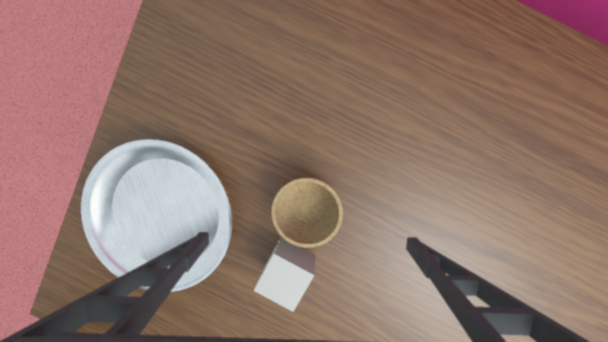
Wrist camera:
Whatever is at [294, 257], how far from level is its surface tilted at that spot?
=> About 90 degrees
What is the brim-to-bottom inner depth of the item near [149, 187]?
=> About 2.0 cm
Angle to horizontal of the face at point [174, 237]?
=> About 0 degrees
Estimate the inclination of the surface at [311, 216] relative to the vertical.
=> About 89 degrees
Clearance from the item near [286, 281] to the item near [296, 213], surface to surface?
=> About 1.6 cm
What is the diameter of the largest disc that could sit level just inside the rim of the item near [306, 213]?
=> About 7.3 cm
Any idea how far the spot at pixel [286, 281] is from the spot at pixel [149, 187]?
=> About 21.4 cm
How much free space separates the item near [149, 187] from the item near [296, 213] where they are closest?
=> About 5.4 cm
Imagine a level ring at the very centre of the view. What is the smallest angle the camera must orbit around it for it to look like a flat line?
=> About 81 degrees
